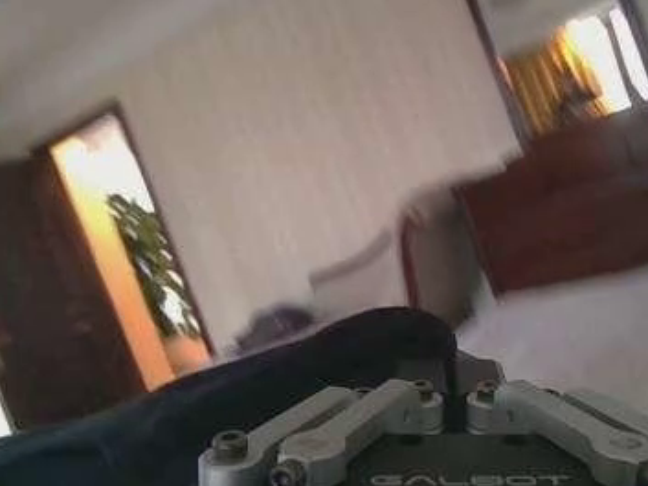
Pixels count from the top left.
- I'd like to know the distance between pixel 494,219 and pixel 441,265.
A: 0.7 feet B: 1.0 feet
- B
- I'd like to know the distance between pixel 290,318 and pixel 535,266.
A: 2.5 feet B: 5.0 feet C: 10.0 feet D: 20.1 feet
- B
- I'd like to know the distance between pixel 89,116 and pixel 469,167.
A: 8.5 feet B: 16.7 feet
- A
